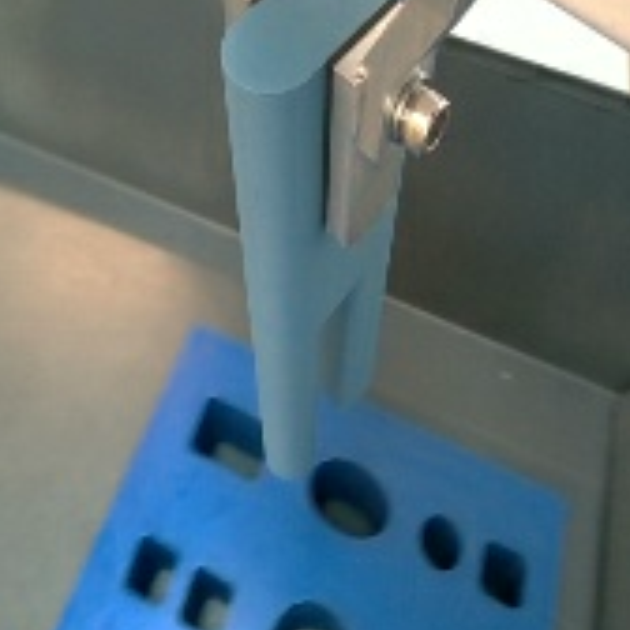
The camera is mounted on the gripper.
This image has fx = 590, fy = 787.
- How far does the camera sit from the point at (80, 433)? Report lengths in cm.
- ~38 cm
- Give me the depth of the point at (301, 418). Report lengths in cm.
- ~20 cm
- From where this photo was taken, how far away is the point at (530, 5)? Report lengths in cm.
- ~58 cm
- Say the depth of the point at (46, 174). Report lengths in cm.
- ~48 cm
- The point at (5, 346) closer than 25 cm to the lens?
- Nope
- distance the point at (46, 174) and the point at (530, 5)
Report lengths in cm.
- ~47 cm
